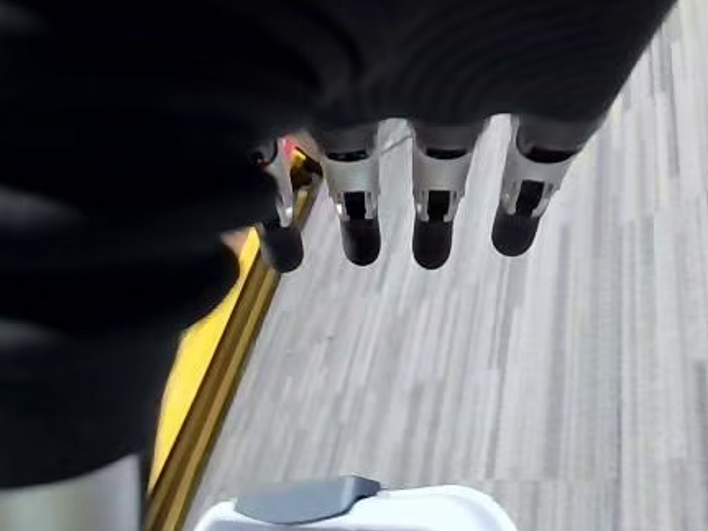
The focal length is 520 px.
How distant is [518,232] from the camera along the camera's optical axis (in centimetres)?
19.2

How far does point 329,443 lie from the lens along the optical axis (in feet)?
4.047

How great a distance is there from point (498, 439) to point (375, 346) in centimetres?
51.1

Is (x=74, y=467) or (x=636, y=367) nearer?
(x=74, y=467)

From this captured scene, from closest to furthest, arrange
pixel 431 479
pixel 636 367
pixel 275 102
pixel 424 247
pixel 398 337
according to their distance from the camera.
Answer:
pixel 275 102
pixel 424 247
pixel 636 367
pixel 431 479
pixel 398 337

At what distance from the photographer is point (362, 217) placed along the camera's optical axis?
0.181m

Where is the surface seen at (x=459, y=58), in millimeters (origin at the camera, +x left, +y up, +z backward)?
(-14, 28, -74)

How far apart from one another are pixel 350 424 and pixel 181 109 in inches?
48.02

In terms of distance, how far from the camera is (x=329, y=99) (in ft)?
0.237

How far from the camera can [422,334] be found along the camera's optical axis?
117.7 cm

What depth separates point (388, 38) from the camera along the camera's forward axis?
6.8 cm

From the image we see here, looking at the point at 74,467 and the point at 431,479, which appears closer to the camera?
the point at 74,467

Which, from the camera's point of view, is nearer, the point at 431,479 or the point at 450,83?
the point at 450,83

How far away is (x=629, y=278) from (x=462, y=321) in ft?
1.167

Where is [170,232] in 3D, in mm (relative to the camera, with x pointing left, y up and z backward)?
(21, 4, -60)

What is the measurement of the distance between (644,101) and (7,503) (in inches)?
47.16

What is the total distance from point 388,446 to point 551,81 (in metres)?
1.058

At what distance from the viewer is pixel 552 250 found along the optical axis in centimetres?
100.3

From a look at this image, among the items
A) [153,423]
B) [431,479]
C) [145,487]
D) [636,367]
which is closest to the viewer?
[153,423]

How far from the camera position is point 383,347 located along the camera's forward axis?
4.201ft

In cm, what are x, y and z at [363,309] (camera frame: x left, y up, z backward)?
(-2.9, -12.7, -147.1)

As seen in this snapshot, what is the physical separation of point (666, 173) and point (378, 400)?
719 mm

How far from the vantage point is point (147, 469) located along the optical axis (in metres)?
0.094
